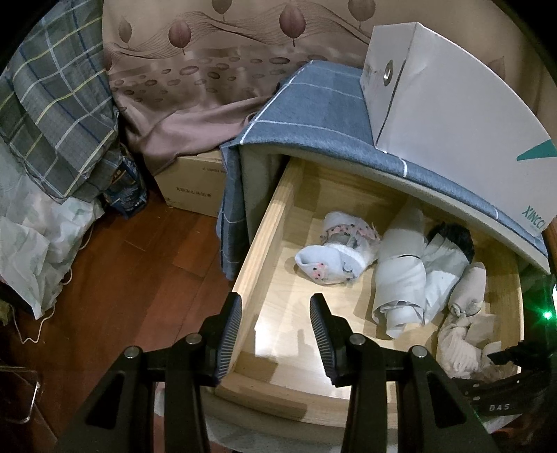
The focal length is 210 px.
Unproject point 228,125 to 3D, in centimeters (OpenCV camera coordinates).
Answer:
(-11.7, -28.5, 47.1)

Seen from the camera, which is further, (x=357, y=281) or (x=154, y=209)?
(x=154, y=209)

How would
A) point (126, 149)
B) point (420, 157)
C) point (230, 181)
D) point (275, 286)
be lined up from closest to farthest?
1. point (420, 157)
2. point (230, 181)
3. point (275, 286)
4. point (126, 149)

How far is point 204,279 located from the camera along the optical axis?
0.545 m

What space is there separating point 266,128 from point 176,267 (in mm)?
517

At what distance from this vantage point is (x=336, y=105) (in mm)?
187

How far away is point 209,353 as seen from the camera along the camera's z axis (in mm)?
69

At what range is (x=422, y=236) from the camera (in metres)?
0.215

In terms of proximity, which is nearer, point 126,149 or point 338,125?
point 338,125

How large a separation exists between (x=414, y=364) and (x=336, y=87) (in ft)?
0.981

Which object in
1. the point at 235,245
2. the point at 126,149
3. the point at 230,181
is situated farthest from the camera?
the point at 126,149

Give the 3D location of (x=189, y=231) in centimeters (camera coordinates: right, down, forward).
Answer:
(-26.2, -2.5, 61.9)

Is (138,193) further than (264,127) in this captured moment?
Yes

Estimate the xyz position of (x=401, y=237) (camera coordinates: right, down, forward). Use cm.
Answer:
(14.4, -0.3, 21.4)

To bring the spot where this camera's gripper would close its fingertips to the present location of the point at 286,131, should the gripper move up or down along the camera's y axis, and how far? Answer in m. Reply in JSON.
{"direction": "up", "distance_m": 0.117}

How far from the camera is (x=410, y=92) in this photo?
96mm

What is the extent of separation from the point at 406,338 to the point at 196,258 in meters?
0.536

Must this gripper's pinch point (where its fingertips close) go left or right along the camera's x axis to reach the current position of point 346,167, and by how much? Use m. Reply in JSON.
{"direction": "right", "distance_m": 0.052}

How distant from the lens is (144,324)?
46.6 centimetres

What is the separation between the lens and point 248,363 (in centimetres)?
18.5

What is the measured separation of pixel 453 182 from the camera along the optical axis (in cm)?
13.5

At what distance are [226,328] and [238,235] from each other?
0.196 meters

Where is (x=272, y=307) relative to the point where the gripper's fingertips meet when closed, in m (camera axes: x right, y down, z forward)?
(-0.003, 0.035, 0.086)

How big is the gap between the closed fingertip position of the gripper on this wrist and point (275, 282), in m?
0.100

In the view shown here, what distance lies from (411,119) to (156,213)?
2.430 feet

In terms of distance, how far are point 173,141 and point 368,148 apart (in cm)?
48.5

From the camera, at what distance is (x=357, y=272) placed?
0.212m
